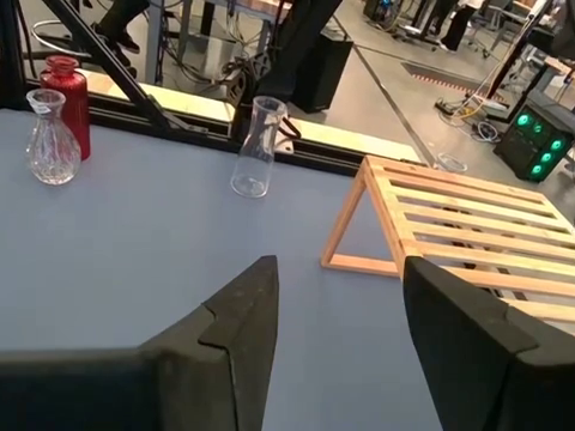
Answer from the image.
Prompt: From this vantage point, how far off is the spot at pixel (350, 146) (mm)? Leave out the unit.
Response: 788

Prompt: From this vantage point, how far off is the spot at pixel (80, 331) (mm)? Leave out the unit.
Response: 372

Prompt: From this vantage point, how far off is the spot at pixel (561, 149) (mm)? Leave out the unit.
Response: 2790

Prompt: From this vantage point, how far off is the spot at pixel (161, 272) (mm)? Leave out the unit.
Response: 448

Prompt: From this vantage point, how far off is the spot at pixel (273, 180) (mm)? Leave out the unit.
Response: 651

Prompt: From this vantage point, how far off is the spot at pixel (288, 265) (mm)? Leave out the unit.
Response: 509

